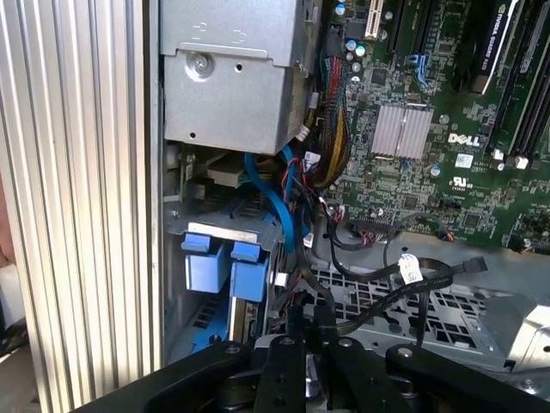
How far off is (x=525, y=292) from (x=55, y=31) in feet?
1.80

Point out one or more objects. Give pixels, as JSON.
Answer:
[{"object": "blue wire", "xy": [273, 193]}]

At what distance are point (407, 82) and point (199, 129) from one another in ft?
0.64

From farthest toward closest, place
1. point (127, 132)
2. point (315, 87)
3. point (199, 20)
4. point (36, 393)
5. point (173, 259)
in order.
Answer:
point (36, 393)
point (127, 132)
point (315, 87)
point (173, 259)
point (199, 20)

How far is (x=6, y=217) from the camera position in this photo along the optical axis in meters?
0.48

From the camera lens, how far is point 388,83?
11.24 inches

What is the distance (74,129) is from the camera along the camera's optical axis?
1.241 ft

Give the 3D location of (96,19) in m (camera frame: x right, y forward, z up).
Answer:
(-0.180, 0.337, 0.192)

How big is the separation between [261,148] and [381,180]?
0.568 feet

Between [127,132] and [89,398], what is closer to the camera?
[127,132]

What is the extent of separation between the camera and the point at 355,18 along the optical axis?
0.888 feet

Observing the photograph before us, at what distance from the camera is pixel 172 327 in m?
0.26

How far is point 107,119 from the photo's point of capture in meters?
0.37

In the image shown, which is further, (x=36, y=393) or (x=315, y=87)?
(x=36, y=393)

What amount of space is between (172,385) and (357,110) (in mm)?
268

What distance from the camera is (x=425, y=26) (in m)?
0.26

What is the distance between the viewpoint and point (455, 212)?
0.31 metres

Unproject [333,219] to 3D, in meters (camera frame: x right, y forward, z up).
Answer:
(0.056, 0.335, -0.009)
